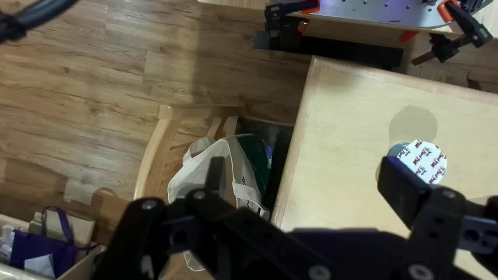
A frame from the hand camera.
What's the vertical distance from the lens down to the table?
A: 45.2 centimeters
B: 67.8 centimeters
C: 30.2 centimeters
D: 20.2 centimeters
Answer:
B
